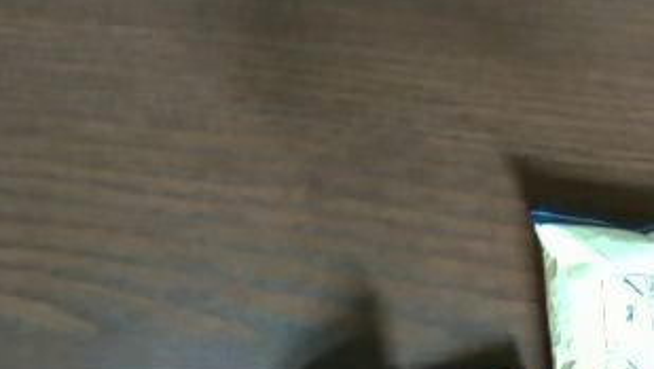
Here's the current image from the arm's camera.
Input: distance camera pixel (403, 81)
Tell me briefly.
Output: Somewhere near 33.0 centimetres.
Input: Assess if pixel (51, 359) is at a larger distance from the camera than pixel (621, 266).
Output: yes
Input: Less than 70 centimetres from the camera: is that where pixel (411, 249) is?
Output: yes
Input: What's the distance to pixel (580, 41) from the camera position? Tell me briefly.
Output: I'd estimate 33.7 centimetres.
Input: What is the depth value of pixel (187, 312)? Tell me briefly.
Output: Looks like 31.3 centimetres.
Input: Distance of pixel (329, 266) from the lens? Tell me briefly.
Output: I'd estimate 31.9 centimetres.
Input: In the actual world, pixel (51, 359) is how far from pixel (411, 249)? Tell me briefly.
Output: About 16.9 centimetres apart.
